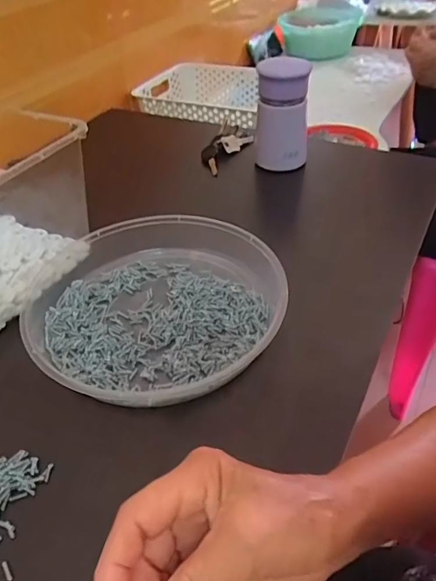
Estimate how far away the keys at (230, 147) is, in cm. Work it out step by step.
Endpoints: (211, 173), (252, 134)
Actual size ~ 8.5 cm
Size in the image = sqrt((252 - 211)**2 + (173 - 134)**2) = 57 px
Focal length ~ 460 px
Depth = focal length * actual size / size in the image = 460 * 8.5 / 57 = 68.6 cm
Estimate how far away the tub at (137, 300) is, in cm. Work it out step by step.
Endpoints: (20, 315), (284, 314)
Actual size ~ 25.1 cm
Size in the image = sqrt((284 - 20)**2 + (315 - 314)**2) = 264 px
Depth = focal length * actual size / size in the image = 460 * 25.1 / 264 = 43.7 cm
